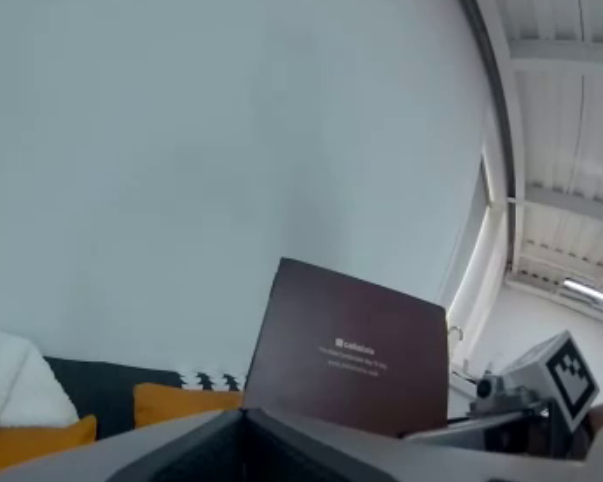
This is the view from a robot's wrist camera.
<question>Hey, which is nearer the camera, point column 259, row 96 or point column 460, row 203? Reply in plain English.</question>
<answer>Point column 259, row 96 is nearer the lens.</answer>
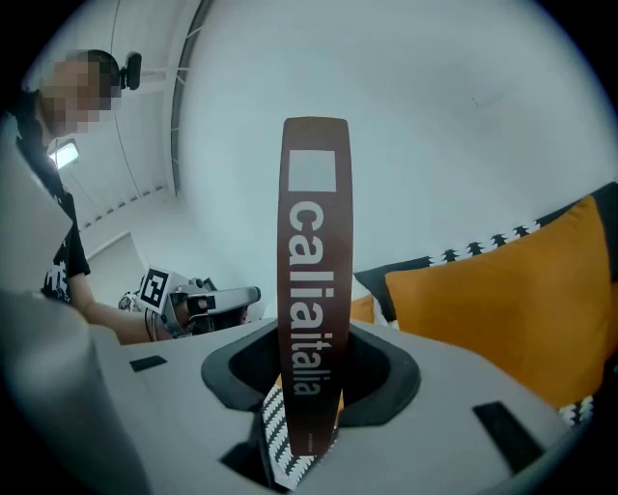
<question>Hey, which is nearer the camera, point column 421, row 220 or point column 346, row 213? Reply in plain English.</question>
<answer>Point column 346, row 213 is nearer the lens.</answer>
